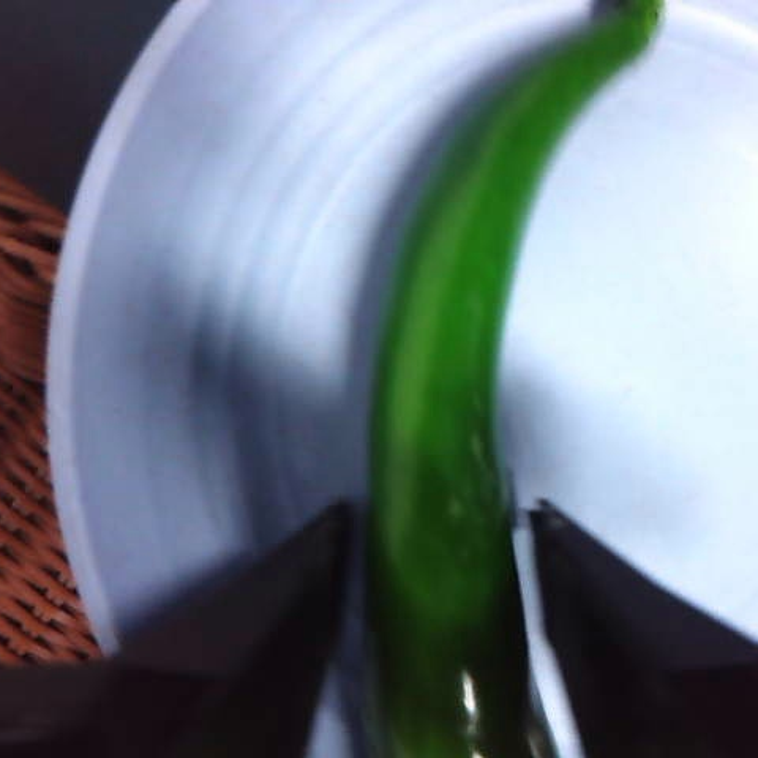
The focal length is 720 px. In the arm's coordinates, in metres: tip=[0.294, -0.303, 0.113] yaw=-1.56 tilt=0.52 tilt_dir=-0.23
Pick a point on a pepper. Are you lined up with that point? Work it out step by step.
Pepper: pixel (446, 460)
Where the gripper would land: (440, 525)
Gap right in the image ≈ -0.001 m
Gap up in the image ≈ 0.012 m
Image right, in the arm's axes = (cos(yaw), sin(yaw)) = (cos(-1.56), sin(-1.56)) = (0.011, -1.000)
Image up, in the arm's axes = (-sin(yaw), cos(yaw)) = (1.000, 0.011)
Move = gap right × image right + gap up × image up = -0.001 × (0.011, -1.000) + 0.012 × (1.000, 0.011) = (0.012, 0.001) m
Goal = tip + move = (0.294, -0.303) + (0.012, 0.001) = (0.306, -0.302) m
Distance to move = √(0.012² + 0.001²) = 0.012 m
Lined up (within 0.02 m)? 0.012 < 0.02, so yes
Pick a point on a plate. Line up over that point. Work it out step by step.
Plate: pixel (716, 395)
Where the gripper would land: (440, 525)
Gap right in the image ≈ 0.080 m
Gap up in the image ≈ 0.030 m
Image right, in the arm's axes = (cos(yaw), sin(yaw)) = (cos(-1.56), sin(-1.56)) = (0.011, -1.000)
Image up, in the arm's axes = (-sin(yaw), cos(yaw)) = (1.000, 0.011)
Move = gap right × image right + gap up × image up = 0.080 × (0.011, -1.000) + 0.030 × (1.000, 0.011) = (0.031, -0.080) m
Goal = tip + move = (0.294, -0.303) + (0.031, -0.080) = (0.325, -0.383) m
Distance to move = √(0.031² + (-0.080)²) = 0.086 m
Lined up already (within 0.02 m)? 0.086 ≥ 0.02, so no
